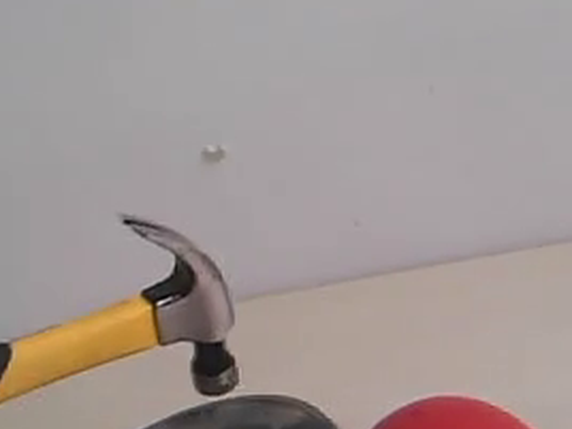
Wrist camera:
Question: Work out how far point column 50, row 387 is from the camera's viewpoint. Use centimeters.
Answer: 82 cm

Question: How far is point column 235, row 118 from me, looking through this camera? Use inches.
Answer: 29 in

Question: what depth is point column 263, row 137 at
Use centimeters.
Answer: 74 cm

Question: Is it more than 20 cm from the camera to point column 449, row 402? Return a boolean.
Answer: true

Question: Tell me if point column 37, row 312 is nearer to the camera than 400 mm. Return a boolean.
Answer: false

